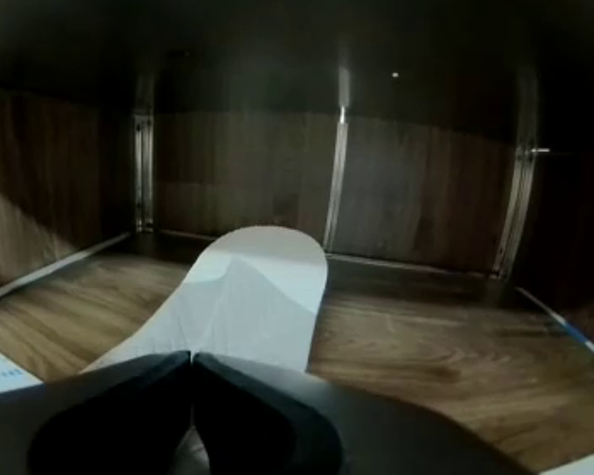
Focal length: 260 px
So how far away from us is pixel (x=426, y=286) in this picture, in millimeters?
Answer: Estimated at 379mm.
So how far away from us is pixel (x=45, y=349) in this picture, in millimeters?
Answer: Estimated at 119mm.
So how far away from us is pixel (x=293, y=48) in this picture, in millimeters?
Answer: Estimated at 194mm.
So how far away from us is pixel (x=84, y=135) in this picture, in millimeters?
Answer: Estimated at 268mm.
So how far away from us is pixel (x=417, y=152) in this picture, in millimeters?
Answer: Estimated at 431mm.
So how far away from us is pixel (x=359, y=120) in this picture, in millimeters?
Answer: Estimated at 415mm.
